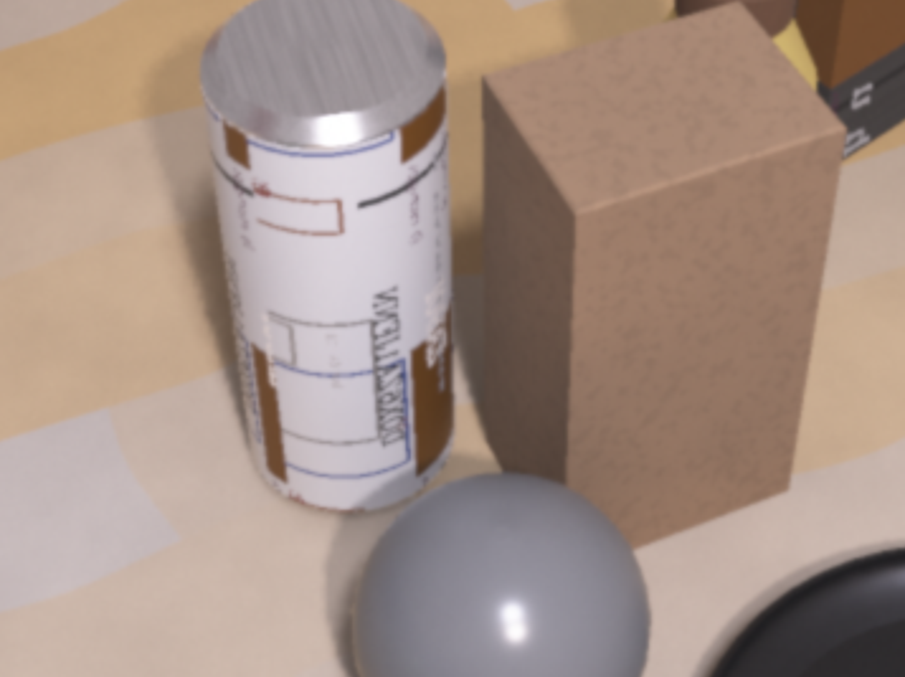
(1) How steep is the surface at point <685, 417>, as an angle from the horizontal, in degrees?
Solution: About 90°
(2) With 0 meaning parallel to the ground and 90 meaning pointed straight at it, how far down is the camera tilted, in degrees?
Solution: About 48°
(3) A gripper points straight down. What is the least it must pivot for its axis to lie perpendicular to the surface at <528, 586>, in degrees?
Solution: About 23°
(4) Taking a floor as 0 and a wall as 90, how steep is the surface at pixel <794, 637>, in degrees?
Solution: About 24°
